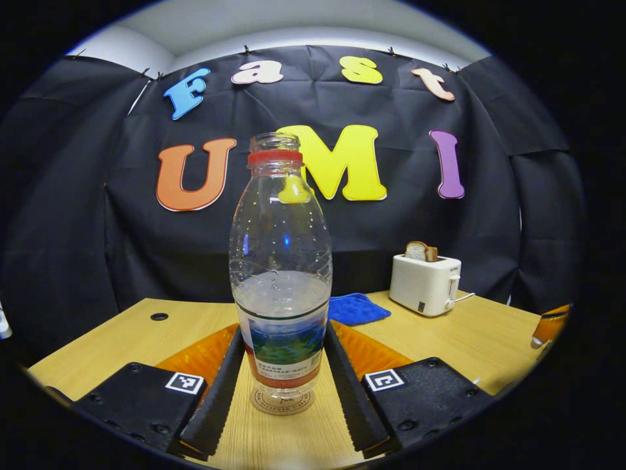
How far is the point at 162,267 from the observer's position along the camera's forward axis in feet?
1.72

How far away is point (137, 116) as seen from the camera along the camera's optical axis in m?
0.50

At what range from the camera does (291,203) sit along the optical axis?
0.333ft

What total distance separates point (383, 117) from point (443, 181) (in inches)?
13.41

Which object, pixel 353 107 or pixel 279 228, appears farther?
pixel 353 107

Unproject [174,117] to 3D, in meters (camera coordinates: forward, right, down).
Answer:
(0.544, -0.508, -0.528)

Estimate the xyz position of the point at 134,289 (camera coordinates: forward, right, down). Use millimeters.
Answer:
(509, -620, 218)

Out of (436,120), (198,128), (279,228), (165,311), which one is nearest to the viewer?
(279,228)

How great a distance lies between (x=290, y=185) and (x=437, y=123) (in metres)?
0.96

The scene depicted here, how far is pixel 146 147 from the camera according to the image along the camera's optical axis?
51.8 cm

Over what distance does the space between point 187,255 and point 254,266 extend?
55.7 centimetres

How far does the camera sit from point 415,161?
639 millimetres

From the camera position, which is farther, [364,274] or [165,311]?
[364,274]

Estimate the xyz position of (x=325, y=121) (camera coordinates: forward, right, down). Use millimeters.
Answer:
(603, 55, -432)

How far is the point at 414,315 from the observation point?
1.483 ft

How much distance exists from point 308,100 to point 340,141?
0.23 meters

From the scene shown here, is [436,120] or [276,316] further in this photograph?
[436,120]

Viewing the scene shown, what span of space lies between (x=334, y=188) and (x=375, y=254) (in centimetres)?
25.4

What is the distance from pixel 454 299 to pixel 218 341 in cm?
53.0

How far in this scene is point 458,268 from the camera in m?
0.41

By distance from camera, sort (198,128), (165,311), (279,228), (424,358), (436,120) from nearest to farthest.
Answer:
(279,228)
(424,358)
(165,311)
(198,128)
(436,120)

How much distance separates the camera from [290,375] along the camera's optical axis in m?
0.11

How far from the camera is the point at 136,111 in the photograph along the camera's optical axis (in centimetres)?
49.8
